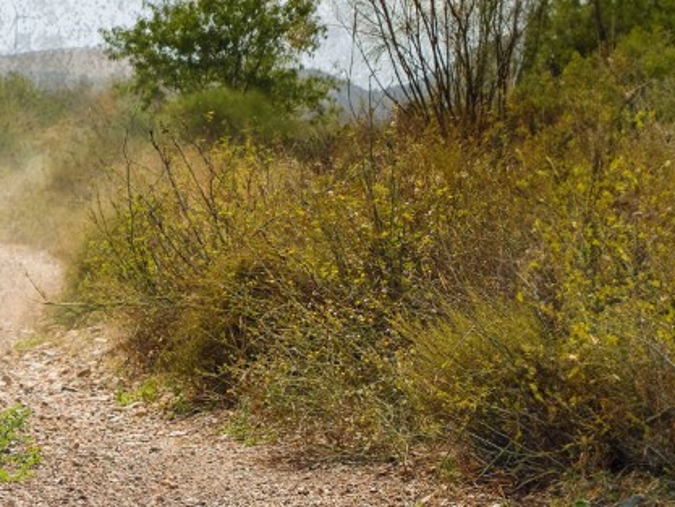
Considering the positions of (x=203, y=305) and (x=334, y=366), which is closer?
(x=334, y=366)

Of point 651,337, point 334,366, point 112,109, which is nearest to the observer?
point 651,337

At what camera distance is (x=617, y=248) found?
20.1 feet

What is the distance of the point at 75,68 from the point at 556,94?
45103 mm

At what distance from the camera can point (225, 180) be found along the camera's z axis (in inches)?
370

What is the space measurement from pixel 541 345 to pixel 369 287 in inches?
70.7

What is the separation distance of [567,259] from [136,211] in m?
3.77

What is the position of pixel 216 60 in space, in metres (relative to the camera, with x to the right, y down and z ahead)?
(-1.78, -2.82, 25.98)

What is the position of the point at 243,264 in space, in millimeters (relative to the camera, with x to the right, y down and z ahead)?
(-441, 53, 8339)

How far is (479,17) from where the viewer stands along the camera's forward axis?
457 inches

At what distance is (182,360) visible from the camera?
326 inches

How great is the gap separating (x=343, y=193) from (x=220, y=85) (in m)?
17.3

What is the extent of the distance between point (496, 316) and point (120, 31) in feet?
71.4

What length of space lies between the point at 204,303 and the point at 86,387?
3.26 feet

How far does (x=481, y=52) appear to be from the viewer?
11514 mm

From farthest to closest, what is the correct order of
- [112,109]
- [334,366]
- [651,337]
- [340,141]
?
[112,109]
[340,141]
[334,366]
[651,337]

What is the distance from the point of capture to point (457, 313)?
637 centimetres

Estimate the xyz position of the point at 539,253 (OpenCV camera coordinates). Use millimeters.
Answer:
(759, 0, 6619)

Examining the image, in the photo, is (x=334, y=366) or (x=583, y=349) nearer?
(x=583, y=349)

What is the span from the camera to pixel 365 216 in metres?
7.86

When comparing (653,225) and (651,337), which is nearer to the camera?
(651,337)

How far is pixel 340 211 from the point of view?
8.03 meters

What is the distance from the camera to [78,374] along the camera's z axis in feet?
30.7
